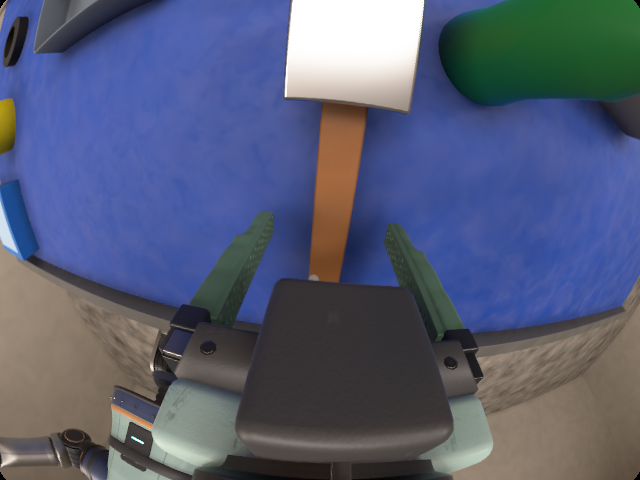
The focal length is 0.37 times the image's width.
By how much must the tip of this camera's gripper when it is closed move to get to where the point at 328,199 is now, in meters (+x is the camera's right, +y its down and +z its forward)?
(-0.002, -0.017, -0.016)

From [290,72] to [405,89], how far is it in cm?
5.2

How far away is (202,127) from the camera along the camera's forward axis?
0.180 metres

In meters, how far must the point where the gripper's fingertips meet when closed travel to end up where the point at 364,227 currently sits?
0.063

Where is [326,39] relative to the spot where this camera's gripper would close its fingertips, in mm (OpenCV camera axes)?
(-5, -78, -91)

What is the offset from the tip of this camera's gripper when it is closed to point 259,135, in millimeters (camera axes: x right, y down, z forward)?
(-58, -80, 16)

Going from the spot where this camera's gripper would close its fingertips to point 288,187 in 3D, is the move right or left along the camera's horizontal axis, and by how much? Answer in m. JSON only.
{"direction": "left", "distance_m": 0.035}

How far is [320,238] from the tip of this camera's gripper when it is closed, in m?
0.011

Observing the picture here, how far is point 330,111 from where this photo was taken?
0.391ft

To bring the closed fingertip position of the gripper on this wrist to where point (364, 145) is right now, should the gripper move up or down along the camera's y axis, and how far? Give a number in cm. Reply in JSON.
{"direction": "up", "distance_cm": 7.0}

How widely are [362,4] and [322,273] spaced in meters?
0.181

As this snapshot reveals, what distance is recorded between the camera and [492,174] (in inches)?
7.26

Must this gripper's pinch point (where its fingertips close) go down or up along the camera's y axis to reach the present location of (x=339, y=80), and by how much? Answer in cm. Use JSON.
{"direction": "up", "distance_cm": 6.2}

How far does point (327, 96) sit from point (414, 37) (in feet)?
0.165

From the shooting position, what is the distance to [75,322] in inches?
75.37

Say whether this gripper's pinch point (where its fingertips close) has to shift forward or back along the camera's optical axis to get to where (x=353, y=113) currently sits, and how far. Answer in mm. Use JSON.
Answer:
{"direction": "back", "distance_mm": 49}

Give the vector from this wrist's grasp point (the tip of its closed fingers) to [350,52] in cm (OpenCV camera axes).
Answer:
(0.6, -7.2, -8.8)

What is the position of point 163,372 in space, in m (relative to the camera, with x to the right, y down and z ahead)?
(-0.463, 0.392, 0.522)

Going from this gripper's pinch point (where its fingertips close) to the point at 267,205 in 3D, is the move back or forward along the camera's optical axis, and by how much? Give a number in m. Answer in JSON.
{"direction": "forward", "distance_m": 0.047}

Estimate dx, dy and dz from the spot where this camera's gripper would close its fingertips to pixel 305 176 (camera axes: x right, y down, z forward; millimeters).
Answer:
(-20, -46, 32)
